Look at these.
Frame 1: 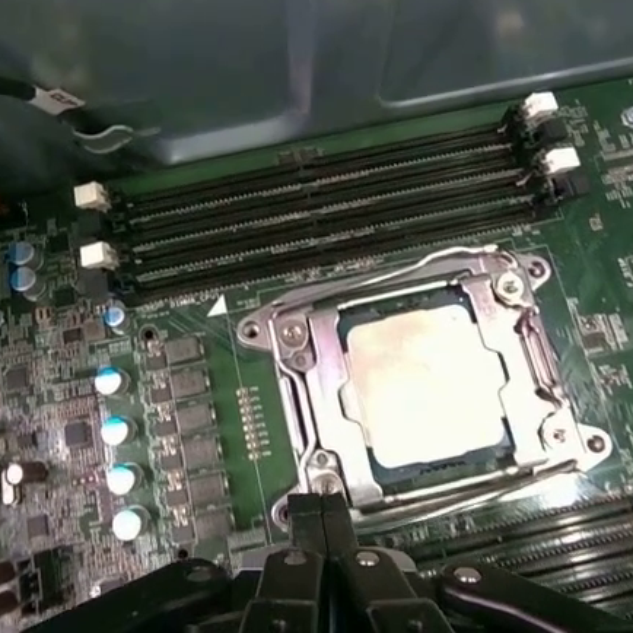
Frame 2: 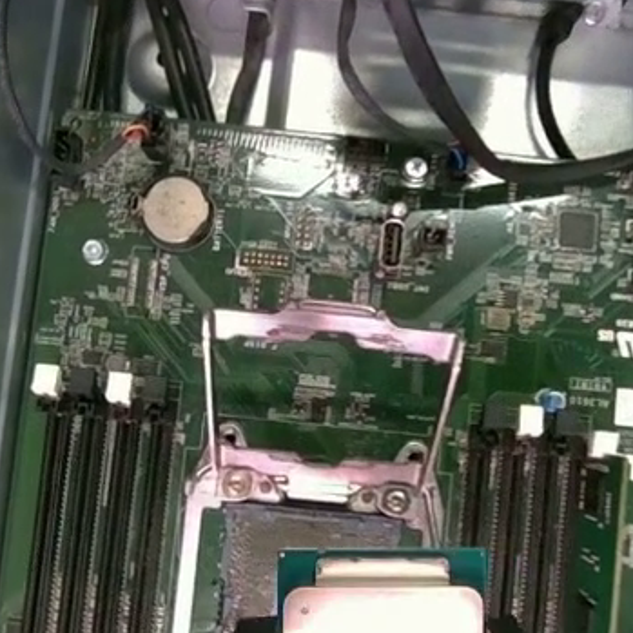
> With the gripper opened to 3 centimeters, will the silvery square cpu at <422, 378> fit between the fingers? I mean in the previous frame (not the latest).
no
